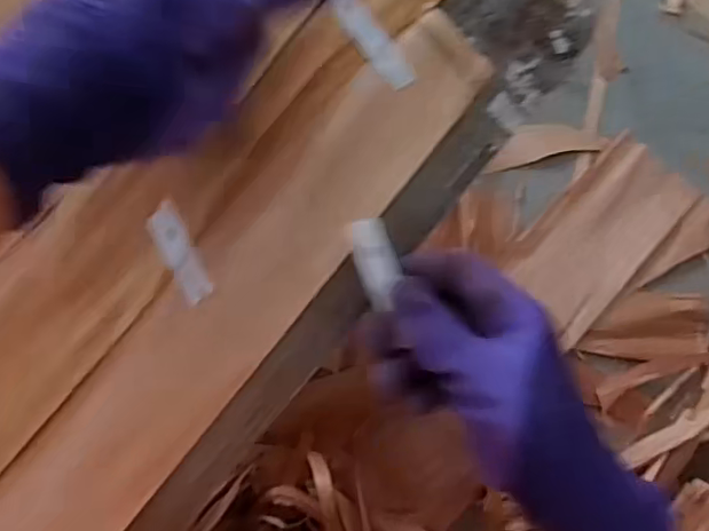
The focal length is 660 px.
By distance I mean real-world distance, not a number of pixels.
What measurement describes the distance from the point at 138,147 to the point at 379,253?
126mm

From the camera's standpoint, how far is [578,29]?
379 mm

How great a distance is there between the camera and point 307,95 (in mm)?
345

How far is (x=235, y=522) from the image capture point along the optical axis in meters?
1.075

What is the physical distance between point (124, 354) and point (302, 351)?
87 millimetres

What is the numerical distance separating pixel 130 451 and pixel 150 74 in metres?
0.186

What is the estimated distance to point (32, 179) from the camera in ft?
0.693

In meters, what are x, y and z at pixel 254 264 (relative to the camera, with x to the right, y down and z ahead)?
(-0.051, 0.000, 0.338)

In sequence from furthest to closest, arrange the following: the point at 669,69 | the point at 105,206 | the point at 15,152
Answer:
the point at 669,69 → the point at 105,206 → the point at 15,152

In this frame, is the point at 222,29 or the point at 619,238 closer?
the point at 222,29

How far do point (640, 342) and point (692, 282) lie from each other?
0.183m

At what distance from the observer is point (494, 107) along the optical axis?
1.202ft

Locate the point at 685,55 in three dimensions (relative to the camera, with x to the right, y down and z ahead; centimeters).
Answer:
(70.5, -44.7, 137.0)

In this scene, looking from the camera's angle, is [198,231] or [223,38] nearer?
[223,38]

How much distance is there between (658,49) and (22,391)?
144.5 cm

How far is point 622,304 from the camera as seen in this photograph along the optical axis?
1.240 m

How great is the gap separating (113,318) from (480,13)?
0.837 feet

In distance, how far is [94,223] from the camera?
0.322 m

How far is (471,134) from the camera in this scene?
1.194 ft

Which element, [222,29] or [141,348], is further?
[141,348]

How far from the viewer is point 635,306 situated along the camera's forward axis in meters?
1.239

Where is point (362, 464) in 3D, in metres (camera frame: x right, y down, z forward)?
(0.015, 0.348, 1.149)

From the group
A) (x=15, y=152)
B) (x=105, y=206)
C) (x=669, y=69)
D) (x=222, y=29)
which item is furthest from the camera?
(x=669, y=69)
